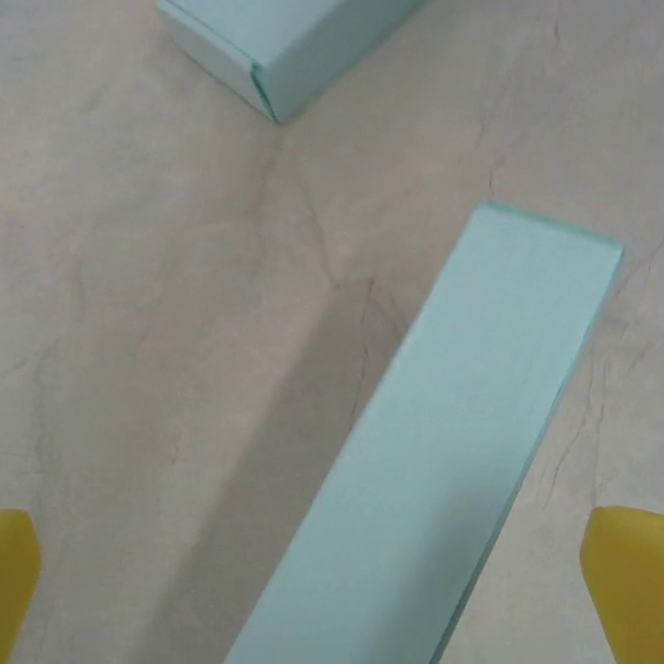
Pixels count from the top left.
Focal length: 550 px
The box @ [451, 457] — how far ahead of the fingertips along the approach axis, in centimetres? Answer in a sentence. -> To be level with the box @ [451, 457], the gripper must still advance 3.4 centimetres.
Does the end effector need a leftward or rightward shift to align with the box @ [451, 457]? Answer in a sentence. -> To bring the tool in line with the box @ [451, 457], nudge it right.
